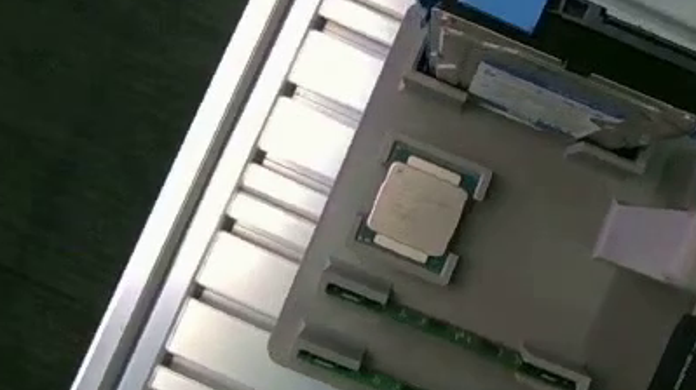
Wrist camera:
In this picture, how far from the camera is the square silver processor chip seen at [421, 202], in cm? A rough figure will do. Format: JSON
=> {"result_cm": 35}
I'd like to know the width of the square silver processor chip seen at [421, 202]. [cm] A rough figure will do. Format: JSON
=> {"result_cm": 4}
